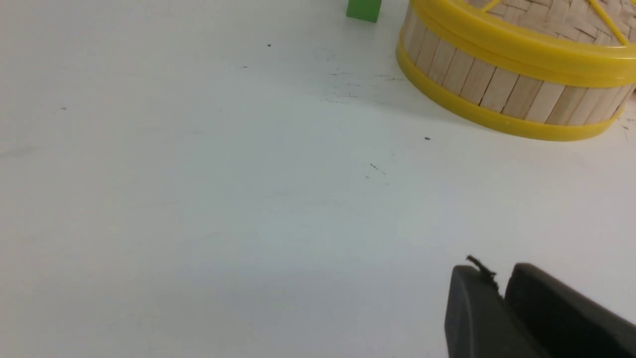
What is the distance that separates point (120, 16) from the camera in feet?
1.391

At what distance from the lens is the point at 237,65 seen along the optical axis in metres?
0.393

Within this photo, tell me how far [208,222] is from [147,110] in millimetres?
118

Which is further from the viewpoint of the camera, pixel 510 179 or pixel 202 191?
pixel 510 179

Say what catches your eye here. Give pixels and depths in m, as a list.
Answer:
- basket [496,89]: 0.360 m

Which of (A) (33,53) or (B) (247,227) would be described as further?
(A) (33,53)

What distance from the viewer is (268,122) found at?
1.116ft

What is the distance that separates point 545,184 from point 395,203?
123mm

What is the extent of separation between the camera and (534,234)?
11.59 inches

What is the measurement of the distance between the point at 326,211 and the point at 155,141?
0.417 ft

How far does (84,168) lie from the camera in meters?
0.279

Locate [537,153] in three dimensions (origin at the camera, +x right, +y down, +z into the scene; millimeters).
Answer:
(174, -25, 361)

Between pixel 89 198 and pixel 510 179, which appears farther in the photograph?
pixel 510 179

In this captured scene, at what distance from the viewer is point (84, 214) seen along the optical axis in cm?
25.4

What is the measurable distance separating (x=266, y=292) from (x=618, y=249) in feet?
0.762

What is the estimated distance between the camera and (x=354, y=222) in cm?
28.0

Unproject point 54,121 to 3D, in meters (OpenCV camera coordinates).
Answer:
(-0.181, -0.043, 0.307)

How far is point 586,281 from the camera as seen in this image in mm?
271
